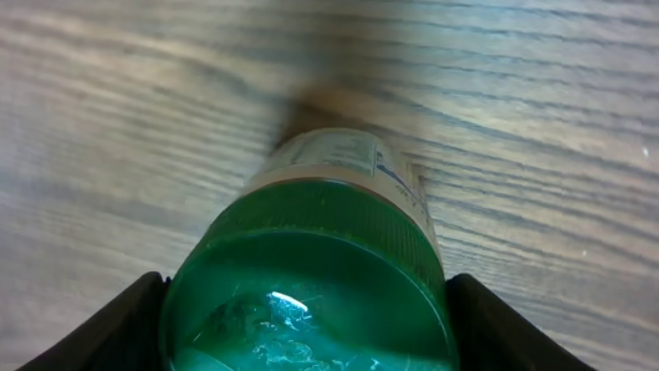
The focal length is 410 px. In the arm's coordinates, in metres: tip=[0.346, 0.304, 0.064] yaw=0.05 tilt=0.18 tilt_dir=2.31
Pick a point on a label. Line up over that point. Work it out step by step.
Label: at (336, 156)
Spot straight below the gripper: (318, 295)
Gap right in the picture ≈ 0.001 m
Gap up in the picture ≈ 0.025 m
Picture right, in the arm's axes = (cos(yaw), sin(yaw)) = (cos(0.05), sin(0.05)) = (0.999, 0.050)
Picture up, in the arm's axes = (-sin(yaw), cos(yaw)) = (-0.050, 0.999)
Move = gap right * picture right + gap up * picture up = 0.001 * (0.999, 0.050) + 0.025 * (-0.050, 0.999) = (0.000, 0.025) m
Target = tip + move = (0.346, 0.304) + (0.000, 0.025) = (0.346, 0.329) m
Length of the move = sqrt(0.000^2 + 0.025^2) = 0.025 m
Lined up before moving (within 0.02 m)? 0.025 >= 0.02, so no
